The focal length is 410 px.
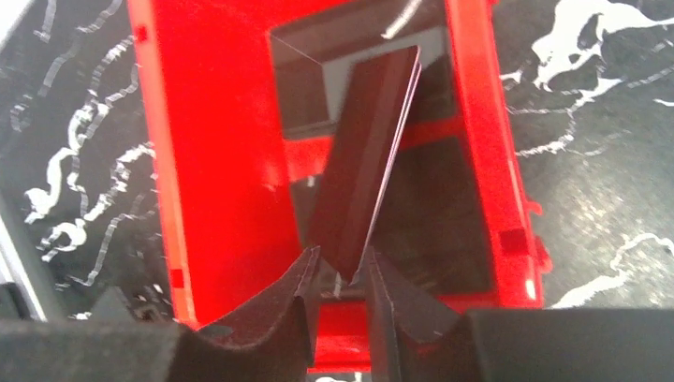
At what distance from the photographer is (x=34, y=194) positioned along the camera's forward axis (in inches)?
12.20

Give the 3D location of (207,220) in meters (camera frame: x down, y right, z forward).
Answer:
(0.011, -0.049, 0.156)

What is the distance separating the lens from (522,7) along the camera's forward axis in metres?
0.167

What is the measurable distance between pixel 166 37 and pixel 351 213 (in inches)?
3.72

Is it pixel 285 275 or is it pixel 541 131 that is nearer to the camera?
pixel 285 275

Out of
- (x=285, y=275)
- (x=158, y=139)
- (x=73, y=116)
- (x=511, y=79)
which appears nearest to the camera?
(x=285, y=275)

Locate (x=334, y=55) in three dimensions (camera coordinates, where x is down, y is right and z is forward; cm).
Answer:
(-6.6, -0.1, 20.1)

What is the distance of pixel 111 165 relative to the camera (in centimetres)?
27.3

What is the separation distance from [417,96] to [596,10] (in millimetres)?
76

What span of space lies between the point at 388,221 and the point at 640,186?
101 mm

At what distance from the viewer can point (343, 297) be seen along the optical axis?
19.8 centimetres

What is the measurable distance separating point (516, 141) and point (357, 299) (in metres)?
0.102

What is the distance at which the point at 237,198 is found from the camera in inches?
6.82

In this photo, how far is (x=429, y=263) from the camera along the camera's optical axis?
18.2 centimetres

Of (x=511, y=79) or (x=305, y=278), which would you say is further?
(x=511, y=79)

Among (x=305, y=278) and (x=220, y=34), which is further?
(x=220, y=34)

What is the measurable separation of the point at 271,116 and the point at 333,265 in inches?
3.41

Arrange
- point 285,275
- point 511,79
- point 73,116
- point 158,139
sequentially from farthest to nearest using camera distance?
point 73,116, point 511,79, point 158,139, point 285,275

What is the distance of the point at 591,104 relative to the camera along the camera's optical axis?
15.8 cm

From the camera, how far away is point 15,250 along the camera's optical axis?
32.4 cm

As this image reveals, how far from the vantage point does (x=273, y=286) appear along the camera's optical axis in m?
0.109

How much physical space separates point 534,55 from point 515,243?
0.103 meters

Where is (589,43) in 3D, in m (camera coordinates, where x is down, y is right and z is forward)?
(-0.058, 0.100, 0.158)
